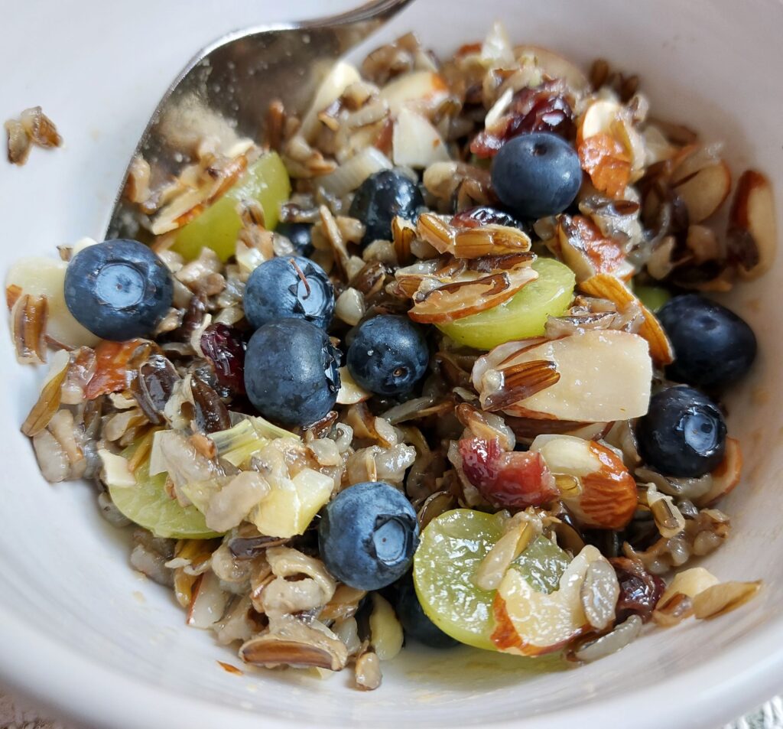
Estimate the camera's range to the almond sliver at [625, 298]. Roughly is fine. 152 millimeters
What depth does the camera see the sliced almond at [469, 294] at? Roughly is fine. 145 millimeters
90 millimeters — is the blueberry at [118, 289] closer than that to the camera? No
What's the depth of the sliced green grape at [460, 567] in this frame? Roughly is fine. 136 millimeters
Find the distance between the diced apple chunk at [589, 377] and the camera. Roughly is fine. 141 millimeters
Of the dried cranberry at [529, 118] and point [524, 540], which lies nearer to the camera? Point [524, 540]
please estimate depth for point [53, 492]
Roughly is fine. 139 millimeters
